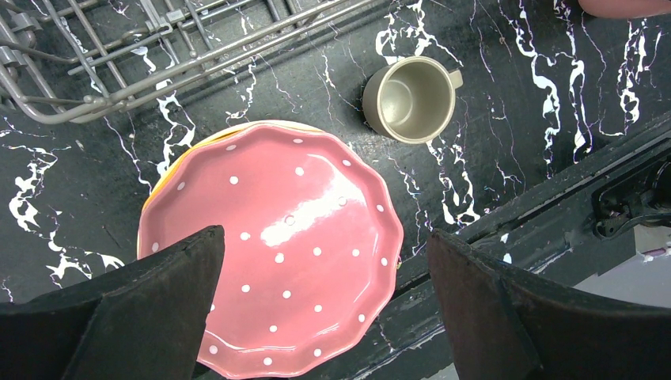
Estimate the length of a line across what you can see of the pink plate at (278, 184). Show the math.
Actual size ~ 19.1 cm
Edge pixels: (216, 142), (339, 353)
Size in pixels = sqrt((339 - 216)**2 + (353 - 142)**2) = 244 px
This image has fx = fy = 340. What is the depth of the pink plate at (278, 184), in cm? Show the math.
Depth = focal length * actual size / size in pixels = 340 * 19.1 / 244 = 26.6 cm
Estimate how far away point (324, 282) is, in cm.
28.1
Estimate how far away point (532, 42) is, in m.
0.338
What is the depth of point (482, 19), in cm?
31.9
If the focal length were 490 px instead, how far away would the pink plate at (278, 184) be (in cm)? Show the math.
Depth = focal length * actual size / size in pixels = 490 * 19.1 / 244 = 38.4 cm
